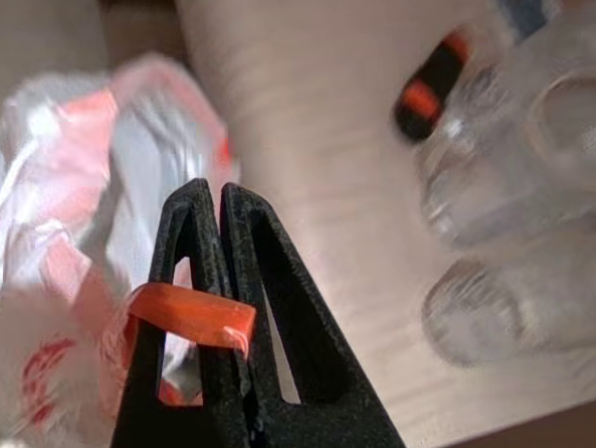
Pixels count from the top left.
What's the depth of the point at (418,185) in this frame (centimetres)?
55 cm
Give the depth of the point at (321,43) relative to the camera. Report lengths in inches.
22 in
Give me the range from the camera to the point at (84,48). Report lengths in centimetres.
86 cm
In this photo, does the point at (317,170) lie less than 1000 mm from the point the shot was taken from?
yes
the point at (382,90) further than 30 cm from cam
yes
